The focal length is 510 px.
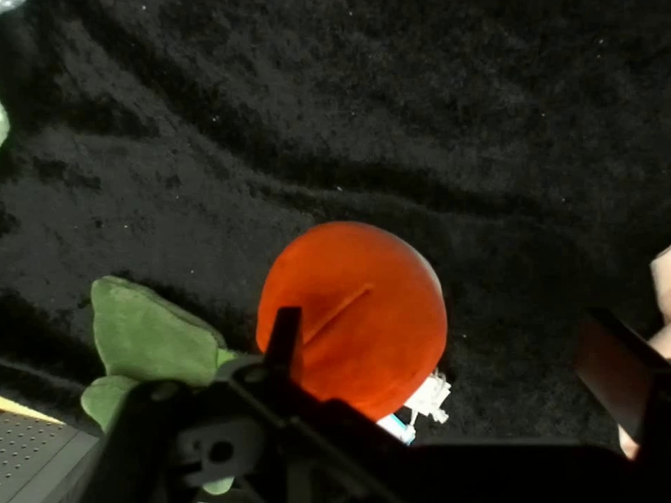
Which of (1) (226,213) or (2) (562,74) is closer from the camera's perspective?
(2) (562,74)

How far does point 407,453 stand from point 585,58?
0.619ft

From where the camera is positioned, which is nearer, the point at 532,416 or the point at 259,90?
the point at 259,90

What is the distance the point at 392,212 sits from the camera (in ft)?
0.766

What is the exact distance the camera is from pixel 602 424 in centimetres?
24.8

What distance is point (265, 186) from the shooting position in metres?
0.238

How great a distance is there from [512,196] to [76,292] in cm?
21.9

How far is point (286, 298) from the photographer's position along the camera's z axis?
0.187 m

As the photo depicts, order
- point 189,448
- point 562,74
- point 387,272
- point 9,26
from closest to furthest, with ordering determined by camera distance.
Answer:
1. point 189,448
2. point 387,272
3. point 562,74
4. point 9,26

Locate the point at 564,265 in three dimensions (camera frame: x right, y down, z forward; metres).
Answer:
(0.103, 0.006, 0.230)

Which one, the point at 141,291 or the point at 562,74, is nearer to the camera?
the point at 562,74

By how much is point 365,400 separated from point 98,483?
111mm

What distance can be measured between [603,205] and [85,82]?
23.7 cm

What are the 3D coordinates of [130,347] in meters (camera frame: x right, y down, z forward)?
(-0.097, 0.046, 0.245)

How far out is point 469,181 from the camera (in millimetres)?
225

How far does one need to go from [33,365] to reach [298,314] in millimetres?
184

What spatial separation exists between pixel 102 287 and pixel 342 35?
0.159 metres

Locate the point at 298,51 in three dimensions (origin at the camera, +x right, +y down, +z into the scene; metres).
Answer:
(-0.016, -0.086, 0.221)

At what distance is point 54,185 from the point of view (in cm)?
25.0

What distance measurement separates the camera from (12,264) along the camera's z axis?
0.264 meters

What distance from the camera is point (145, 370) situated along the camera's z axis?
0.809 ft

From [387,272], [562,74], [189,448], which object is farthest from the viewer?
[562,74]

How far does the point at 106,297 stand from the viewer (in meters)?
0.243
